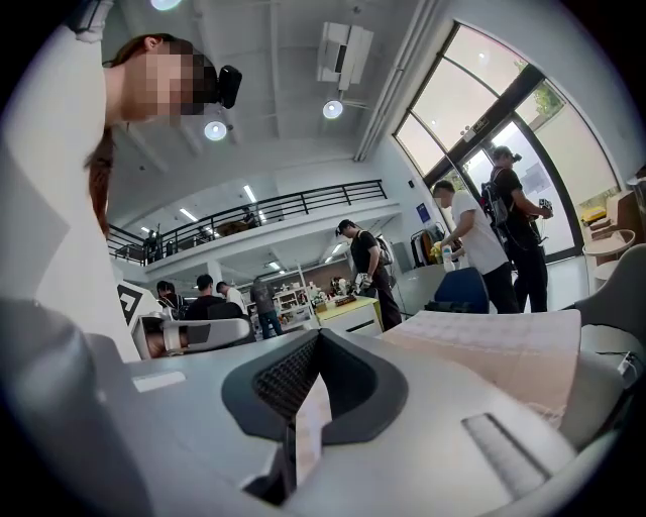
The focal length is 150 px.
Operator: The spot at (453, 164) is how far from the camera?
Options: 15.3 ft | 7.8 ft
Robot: 7.8 ft
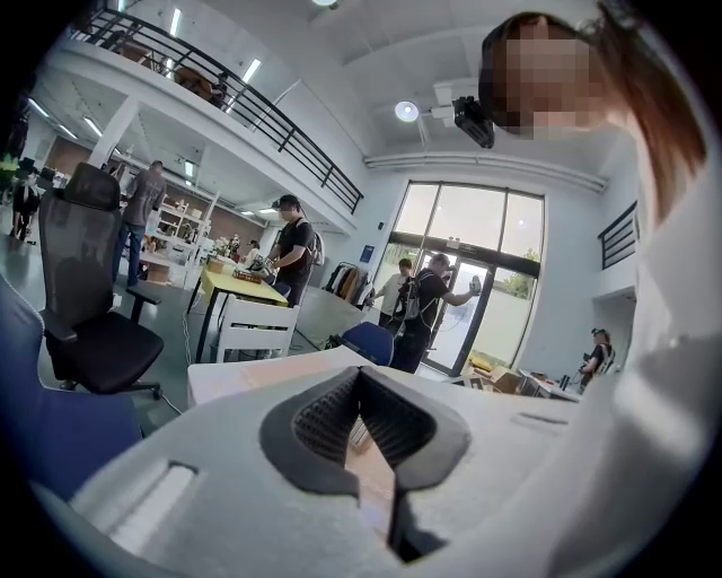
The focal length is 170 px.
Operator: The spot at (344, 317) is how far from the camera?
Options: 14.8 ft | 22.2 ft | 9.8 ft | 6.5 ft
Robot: 9.8 ft
